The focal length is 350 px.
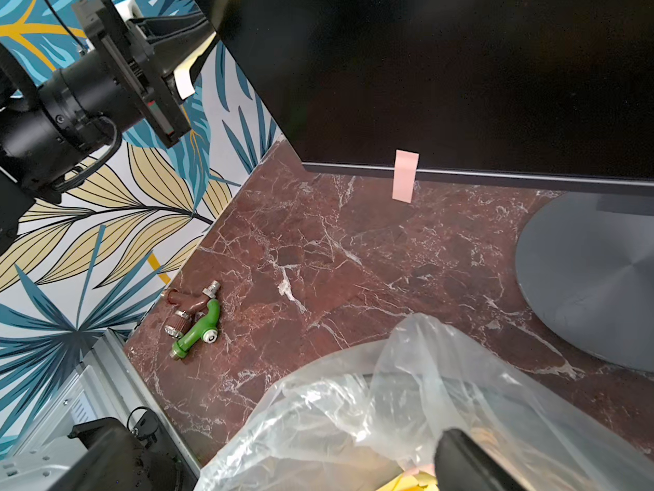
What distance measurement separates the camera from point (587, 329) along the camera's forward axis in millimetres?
386

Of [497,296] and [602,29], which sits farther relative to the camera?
[497,296]

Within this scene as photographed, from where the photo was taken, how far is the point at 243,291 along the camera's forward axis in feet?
1.87

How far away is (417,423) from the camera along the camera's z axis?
16.3 cm

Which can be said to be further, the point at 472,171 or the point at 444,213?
the point at 444,213

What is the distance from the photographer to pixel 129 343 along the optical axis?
604 millimetres

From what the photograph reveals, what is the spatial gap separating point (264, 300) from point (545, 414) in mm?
445

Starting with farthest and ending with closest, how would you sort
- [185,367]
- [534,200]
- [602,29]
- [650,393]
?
[185,367] > [534,200] > [650,393] > [602,29]

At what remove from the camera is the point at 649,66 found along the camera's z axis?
198 mm

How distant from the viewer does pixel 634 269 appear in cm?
39.5

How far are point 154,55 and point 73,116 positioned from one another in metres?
0.07

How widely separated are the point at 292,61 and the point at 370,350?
0.21 metres

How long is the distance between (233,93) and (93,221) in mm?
345

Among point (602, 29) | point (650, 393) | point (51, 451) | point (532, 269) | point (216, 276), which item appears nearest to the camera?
point (602, 29)

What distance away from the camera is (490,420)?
15.2 cm

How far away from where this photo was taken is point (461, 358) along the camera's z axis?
6.39 inches

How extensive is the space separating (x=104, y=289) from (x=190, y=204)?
222mm

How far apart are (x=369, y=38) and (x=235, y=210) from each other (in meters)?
0.49

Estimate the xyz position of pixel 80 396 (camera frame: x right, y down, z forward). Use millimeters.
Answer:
(-450, 255, 580)

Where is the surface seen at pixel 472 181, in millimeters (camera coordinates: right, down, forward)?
(122, -52, 323)

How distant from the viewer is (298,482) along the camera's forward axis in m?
0.23

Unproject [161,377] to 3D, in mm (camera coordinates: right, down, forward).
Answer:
(-276, 203, 546)

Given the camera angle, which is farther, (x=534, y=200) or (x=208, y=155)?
(x=208, y=155)
